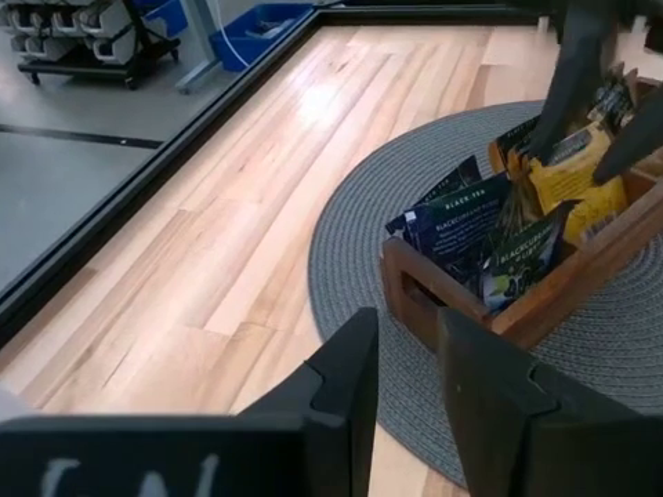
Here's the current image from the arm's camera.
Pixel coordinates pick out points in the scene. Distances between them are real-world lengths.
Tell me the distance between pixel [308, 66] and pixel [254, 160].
Best guess: 202 millimetres.
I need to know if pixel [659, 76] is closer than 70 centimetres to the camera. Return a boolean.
True
